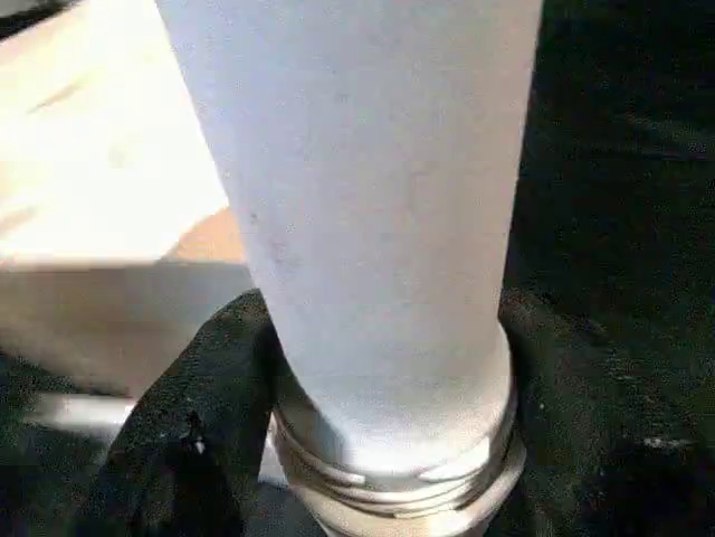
Prompt: What distance separates the spot at pixel x=334, y=506 from the threaded collar seen at x=391, y=471?
Response: 1.5 centimeters

Prompt: Find the distance between the threaded collar seen at x=391, y=471 and the camera.
Response: 8.5 centimeters

Prompt: The spot at pixel x=381, y=517 closer than 20 centimeters to the lens?
Response: yes

